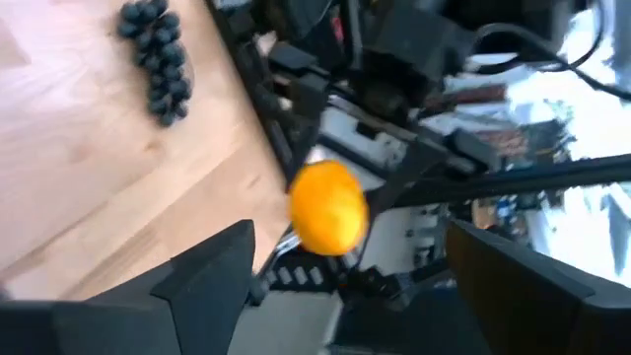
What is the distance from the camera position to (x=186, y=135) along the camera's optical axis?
434 millimetres

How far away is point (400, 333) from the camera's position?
2.100 m

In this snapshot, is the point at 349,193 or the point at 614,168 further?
the point at 614,168

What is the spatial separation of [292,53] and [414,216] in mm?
4860

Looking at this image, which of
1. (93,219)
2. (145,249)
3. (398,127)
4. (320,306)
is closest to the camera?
(398,127)

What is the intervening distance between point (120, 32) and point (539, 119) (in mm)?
5155

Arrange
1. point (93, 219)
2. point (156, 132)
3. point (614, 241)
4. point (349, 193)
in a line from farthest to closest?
point (614, 241) → point (156, 132) → point (93, 219) → point (349, 193)

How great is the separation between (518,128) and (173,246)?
513.2 centimetres

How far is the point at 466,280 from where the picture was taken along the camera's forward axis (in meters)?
0.092

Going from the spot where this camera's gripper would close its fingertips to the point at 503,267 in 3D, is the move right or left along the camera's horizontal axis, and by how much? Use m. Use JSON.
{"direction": "right", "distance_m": 0.034}

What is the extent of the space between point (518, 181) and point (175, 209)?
490mm

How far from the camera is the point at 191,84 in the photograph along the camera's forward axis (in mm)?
453

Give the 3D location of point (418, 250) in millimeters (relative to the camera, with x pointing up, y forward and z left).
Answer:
(-990, 4501, -1418)

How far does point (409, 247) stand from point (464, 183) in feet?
13.937

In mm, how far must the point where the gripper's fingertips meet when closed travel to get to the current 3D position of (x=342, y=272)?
684

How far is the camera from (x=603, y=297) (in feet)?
0.187

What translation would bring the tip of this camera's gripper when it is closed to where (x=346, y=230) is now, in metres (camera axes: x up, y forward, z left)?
(-0.013, 0.095, -0.008)

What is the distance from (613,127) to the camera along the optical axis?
355.9cm

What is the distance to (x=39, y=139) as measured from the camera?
0.286 m

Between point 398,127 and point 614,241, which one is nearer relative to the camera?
point 398,127

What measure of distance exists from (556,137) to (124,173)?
16.706 feet

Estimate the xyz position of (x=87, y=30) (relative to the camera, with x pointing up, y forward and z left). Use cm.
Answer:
(16.0, 33.5, 24.5)

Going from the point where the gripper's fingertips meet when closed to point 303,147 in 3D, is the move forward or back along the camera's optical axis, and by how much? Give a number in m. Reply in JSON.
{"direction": "forward", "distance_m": 0.126}

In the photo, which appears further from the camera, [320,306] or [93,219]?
[320,306]

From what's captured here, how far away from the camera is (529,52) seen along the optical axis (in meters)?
0.216

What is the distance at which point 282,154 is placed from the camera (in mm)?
614

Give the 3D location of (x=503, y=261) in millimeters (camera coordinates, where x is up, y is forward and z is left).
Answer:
(-19, 76, -44)
